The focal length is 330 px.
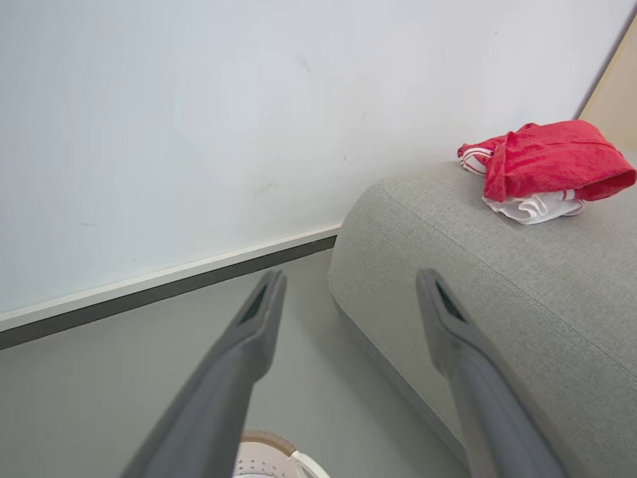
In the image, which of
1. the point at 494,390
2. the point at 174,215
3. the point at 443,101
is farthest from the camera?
the point at 443,101

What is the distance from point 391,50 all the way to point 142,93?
46.1 cm

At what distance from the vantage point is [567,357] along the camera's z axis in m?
0.292

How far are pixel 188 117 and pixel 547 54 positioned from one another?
1078 mm

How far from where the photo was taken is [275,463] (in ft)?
1.156

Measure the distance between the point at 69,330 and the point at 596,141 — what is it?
85.7 centimetres

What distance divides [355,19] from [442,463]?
0.755 m

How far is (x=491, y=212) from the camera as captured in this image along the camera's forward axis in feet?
1.363

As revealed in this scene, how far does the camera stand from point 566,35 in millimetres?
953

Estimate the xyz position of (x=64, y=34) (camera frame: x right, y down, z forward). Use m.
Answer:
(-0.290, -0.235, 0.385)

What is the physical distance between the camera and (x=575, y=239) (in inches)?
14.58

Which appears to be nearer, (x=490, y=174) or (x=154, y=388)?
(x=490, y=174)

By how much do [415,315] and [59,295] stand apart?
57.1 centimetres

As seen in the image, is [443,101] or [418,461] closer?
[418,461]

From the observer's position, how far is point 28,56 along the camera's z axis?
1.240 ft

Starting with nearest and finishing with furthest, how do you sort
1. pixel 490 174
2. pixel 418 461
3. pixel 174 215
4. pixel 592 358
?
pixel 592 358
pixel 490 174
pixel 418 461
pixel 174 215

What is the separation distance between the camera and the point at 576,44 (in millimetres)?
1022

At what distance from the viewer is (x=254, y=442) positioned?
344 mm

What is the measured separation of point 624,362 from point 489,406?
0.342 m

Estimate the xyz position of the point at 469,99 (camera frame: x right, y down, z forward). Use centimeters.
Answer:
(41.3, -38.3, 86.4)

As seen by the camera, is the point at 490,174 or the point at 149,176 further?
the point at 149,176

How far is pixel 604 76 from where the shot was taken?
113.9 centimetres

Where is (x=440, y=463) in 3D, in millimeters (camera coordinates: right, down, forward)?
(192, 356, 477)
